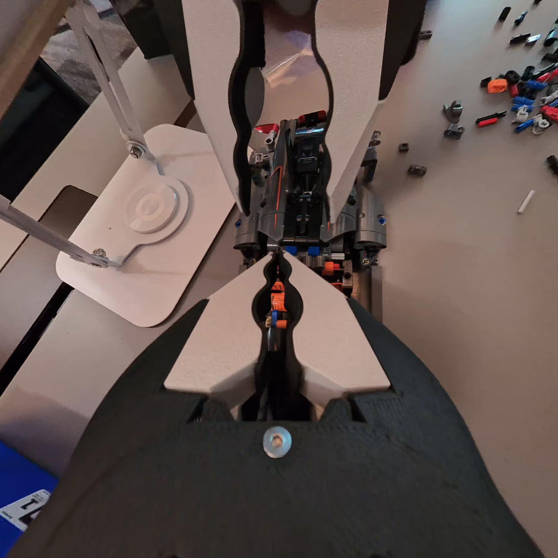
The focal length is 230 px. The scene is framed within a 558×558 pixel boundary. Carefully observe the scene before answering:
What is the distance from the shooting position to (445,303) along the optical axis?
190 mm

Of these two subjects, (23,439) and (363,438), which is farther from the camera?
(23,439)

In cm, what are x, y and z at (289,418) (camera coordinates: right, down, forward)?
(0.7, 9.1, 15.2)

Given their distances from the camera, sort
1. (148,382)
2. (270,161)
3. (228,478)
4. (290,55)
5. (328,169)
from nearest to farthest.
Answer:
1. (228,478)
2. (148,382)
3. (328,169)
4. (270,161)
5. (290,55)

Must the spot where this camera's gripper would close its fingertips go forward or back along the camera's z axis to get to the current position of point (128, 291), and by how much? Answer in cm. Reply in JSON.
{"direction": "forward", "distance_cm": 8.9}

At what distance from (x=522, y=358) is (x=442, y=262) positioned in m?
0.086

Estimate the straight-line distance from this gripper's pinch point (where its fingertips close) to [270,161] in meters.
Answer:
0.087

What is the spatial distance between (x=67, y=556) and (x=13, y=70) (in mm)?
183

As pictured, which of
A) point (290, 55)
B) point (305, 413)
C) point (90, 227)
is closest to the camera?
point (305, 413)

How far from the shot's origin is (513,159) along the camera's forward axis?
0.213 metres

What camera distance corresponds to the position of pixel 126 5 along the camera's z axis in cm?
29.9

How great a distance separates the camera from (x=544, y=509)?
0.480 feet

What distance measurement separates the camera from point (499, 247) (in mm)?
194

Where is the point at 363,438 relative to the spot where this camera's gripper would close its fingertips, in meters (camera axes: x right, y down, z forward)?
(0.018, 0.049, -0.102)

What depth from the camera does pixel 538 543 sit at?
142 mm

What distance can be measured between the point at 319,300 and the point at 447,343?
15.0 cm

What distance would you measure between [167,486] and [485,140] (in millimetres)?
330

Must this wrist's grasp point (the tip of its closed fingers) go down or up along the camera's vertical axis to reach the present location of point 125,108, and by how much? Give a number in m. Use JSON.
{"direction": "up", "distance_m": 0.148}

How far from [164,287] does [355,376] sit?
0.218 metres

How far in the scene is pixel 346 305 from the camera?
3.61 inches

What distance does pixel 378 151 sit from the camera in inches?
9.46

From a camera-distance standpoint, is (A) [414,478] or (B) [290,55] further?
(B) [290,55]

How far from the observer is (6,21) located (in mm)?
102

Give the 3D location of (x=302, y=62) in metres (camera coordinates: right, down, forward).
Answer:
(0.030, -0.273, 0.296)

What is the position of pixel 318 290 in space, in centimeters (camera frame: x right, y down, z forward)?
(1.7, 0.5, 10.0)

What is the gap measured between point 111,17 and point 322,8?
302.1 cm
